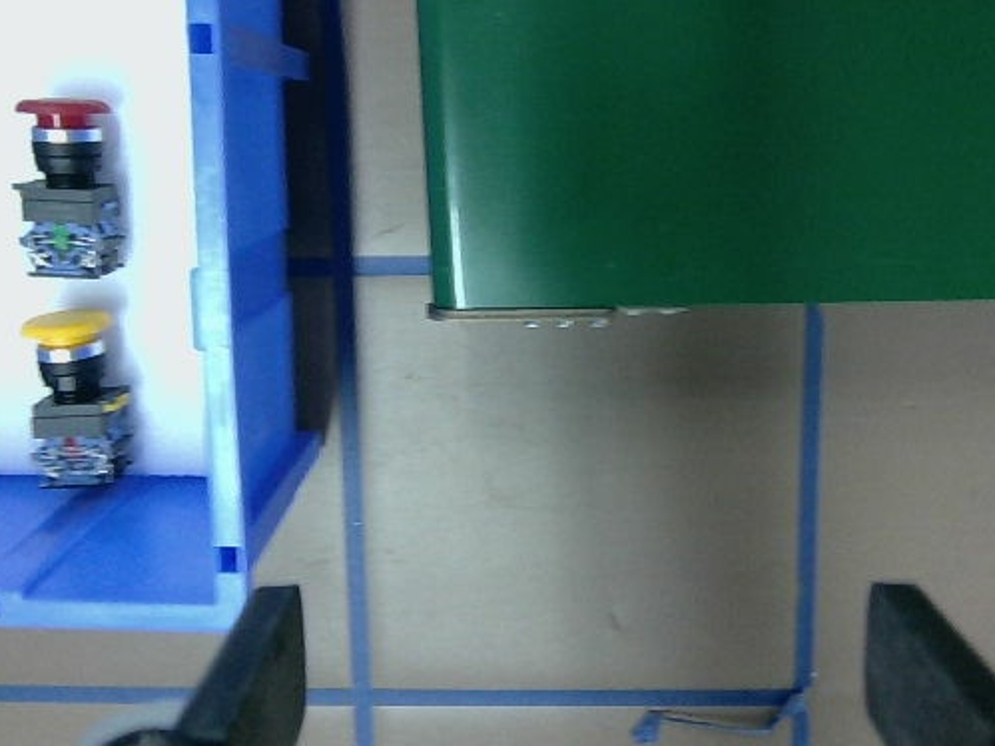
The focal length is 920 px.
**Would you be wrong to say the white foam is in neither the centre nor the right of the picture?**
no

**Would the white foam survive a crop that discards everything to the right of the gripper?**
yes

